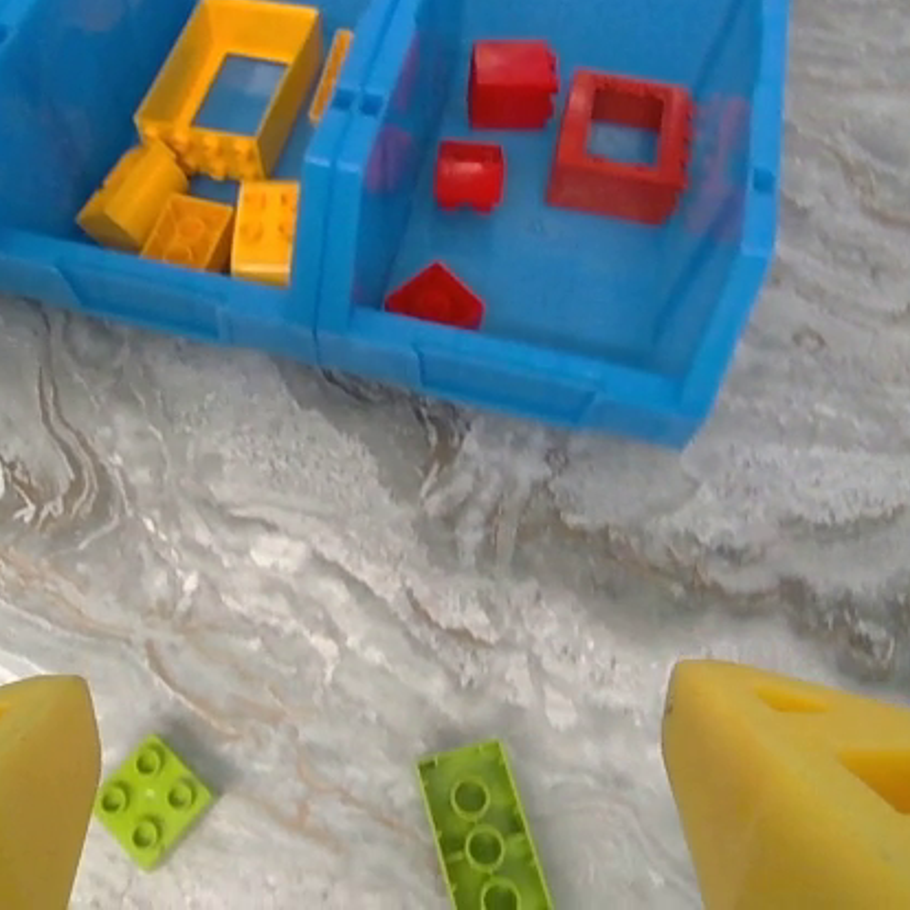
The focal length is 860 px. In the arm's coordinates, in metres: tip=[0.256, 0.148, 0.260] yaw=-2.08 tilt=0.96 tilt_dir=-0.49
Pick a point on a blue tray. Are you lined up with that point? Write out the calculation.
Blue tray: at (18, 3)
Spot straight below the gripper: (397, 822)
Offset right in the image ≈ -0.144 m
Offset up in the image ≈ 0.288 m
Image right, in the arm's axes = (cos(yaw), sin(yaw)) = (cos(-2.08), sin(-2.08)) = (-0.487, -0.873)
Image up, in the arm's axes = (-sin(yaw), cos(yaw)) = (0.873, -0.487)
Move = offset right * image right + offset up * image up = -0.144 * (-0.487, -0.873) + 0.288 * (0.873, -0.487) = (0.322, -0.015) m
Target = tip + move = (0.256, 0.148) + (0.322, -0.015) = (0.578, 0.133) m
Distance to move = sqrt(0.322^2 + (-0.015)^2) = 0.322 m
Lined up (within 0.02 m)? 0.322 >= 0.02, so no
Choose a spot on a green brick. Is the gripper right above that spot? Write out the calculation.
Green brick: at (154, 798)
Spot straight below the gripper: (397, 822)
Offset right in the image ≈ -0.083 m
Offset up in the image ≈ 0.007 m
Image right, in the arm's axes = (cos(yaw), sin(yaw)) = (cos(-2.08), sin(-2.08)) = (-0.487, -0.873)
Image up, in the arm's axes = (-sin(yaw), cos(yaw)) = (0.873, -0.487)
Move = offset right * image right + offset up * image up = -0.083 * (-0.487, -0.873) + 0.007 * (0.873, -0.487) = (0.047, 0.069) m
Target = tip + move = (0.256, 0.148) + (0.047, 0.069) = (0.303, 0.217) m
Distance to move = sqrt(0.047^2 + 0.069^2) = 0.083 m
Lined up (within 0.02 m)? 0.083 >= 0.02, so no
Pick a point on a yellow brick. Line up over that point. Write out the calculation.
Yellow brick: at (126, 207)
Spot straight below the gripper: (397, 822)
Offset right in the image ≈ -0.117 m
Offset up in the image ≈ 0.251 m
Image right, in the arm's axes = (cos(yaw), sin(yaw)) = (cos(-2.08), sin(-2.08)) = (-0.487, -0.873)
Image up, in the arm's axes = (-sin(yaw), cos(yaw)) = (0.873, -0.487)
Move = offset right * image right + offset up * image up = -0.117 * (-0.487, -0.873) + 0.251 * (0.873, -0.487) = (0.276, -0.020) m
Target = tip + move = (0.256, 0.148) + (0.276, -0.020) = (0.532, 0.128) m
Distance to move = sqrt(0.276^2 + (-0.020)^2) = 0.277 m
Lined up already (within 0.02 m)? 0.277 >= 0.02, so no
